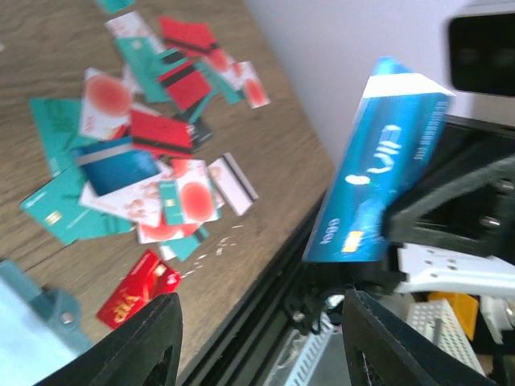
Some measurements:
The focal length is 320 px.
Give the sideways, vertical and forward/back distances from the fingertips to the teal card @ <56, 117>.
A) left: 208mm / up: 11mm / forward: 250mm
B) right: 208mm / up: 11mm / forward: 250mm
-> A) left: 208mm / up: 11mm / forward: 250mm
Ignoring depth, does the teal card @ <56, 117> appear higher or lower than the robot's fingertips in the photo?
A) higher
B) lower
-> A) higher
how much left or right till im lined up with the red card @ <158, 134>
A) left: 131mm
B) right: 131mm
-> A) left: 131mm
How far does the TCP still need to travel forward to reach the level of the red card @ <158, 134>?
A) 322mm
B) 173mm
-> A) 322mm
